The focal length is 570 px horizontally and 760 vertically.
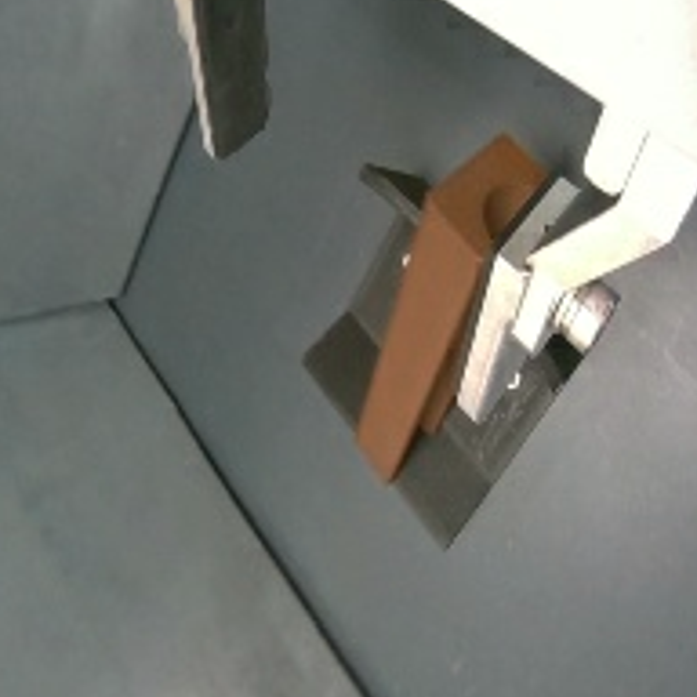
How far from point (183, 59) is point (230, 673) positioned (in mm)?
325

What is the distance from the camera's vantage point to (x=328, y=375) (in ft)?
1.13

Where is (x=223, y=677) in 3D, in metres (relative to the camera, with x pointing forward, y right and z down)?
(0.384, -0.086, 0.170)

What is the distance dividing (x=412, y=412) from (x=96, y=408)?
0.30 m

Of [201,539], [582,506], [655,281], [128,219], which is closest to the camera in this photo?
[655,281]

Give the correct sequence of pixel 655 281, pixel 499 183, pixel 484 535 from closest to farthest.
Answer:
pixel 499 183 → pixel 655 281 → pixel 484 535

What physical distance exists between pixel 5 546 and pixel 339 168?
0.32 meters

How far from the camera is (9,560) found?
0.40m

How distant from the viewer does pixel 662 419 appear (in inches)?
11.52

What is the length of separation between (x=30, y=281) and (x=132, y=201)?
0.10m

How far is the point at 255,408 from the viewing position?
1.372 ft

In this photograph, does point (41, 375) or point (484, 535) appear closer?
point (484, 535)

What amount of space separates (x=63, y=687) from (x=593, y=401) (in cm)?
36.7

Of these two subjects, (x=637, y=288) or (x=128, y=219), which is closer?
(x=637, y=288)

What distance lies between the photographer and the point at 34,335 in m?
0.47

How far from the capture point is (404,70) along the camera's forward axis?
13.35 inches

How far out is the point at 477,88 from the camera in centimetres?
32.1

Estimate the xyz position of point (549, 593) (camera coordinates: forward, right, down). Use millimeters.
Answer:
(327, 114, 105)

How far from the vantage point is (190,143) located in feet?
1.39

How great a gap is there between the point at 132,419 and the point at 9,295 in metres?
0.13

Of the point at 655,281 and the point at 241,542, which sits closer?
the point at 655,281

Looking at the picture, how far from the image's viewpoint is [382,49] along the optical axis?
0.34 m

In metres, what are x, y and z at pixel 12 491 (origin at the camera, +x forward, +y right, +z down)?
(0.420, -0.258, 0.083)
